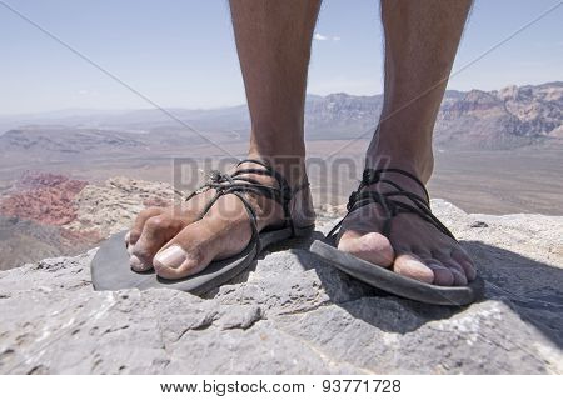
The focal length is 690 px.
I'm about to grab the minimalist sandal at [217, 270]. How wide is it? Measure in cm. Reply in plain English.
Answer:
Width-wise, the minimalist sandal at [217, 270] comes in at 9.4 cm.
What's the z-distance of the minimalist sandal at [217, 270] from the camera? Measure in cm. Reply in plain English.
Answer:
As far as I can tell, the minimalist sandal at [217, 270] is 68.8 cm from the camera.
